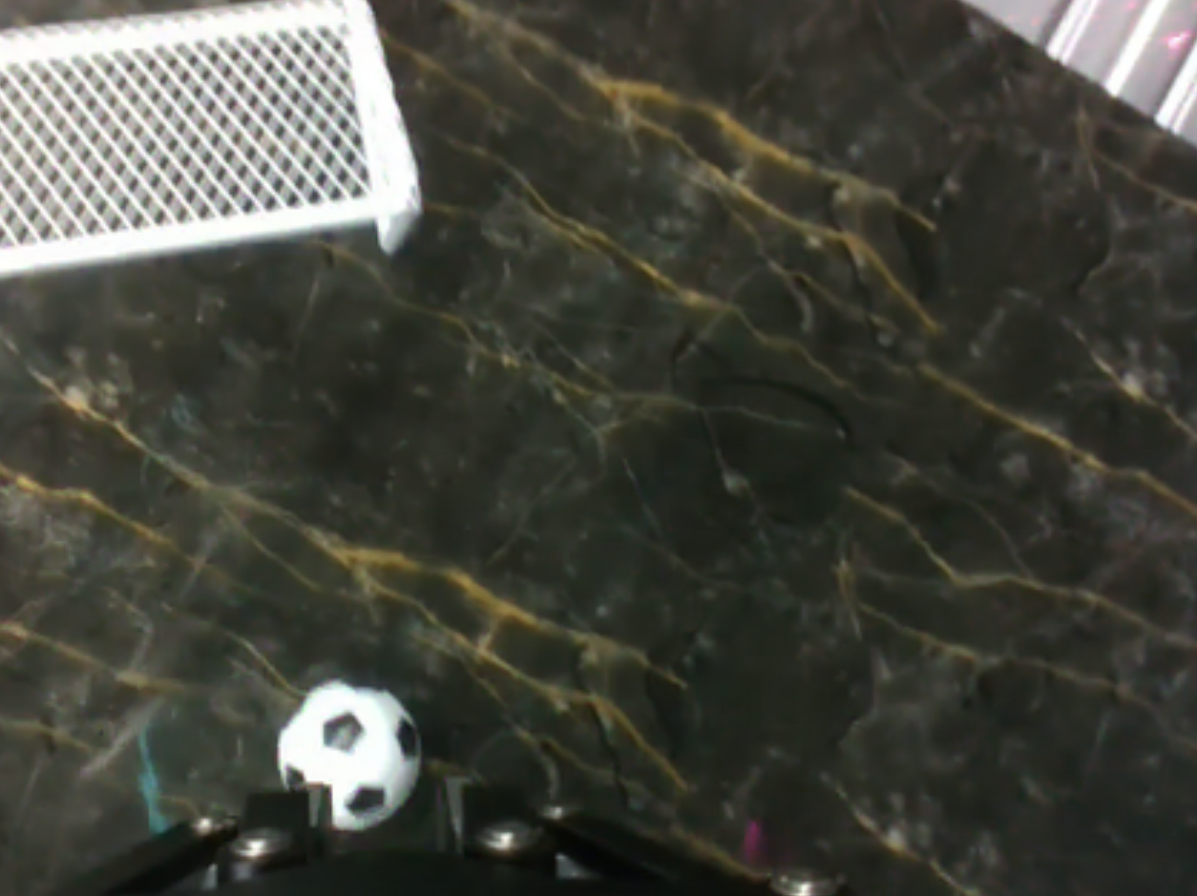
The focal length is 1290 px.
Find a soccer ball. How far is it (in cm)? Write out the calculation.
Position in the image: (347, 737)
Endpoints: (302, 708), (405, 798)
Span in pixels = √((405 - 302)² + (798 - 708)²) = 137 px
Real span ≈ 3.4 cm
Distance = focal length · real span / span in pixels = 1290 · 3.4 / 137 = 32.0 cm
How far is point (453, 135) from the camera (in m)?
0.348
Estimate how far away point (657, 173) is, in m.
0.355
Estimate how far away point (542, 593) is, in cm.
35.1
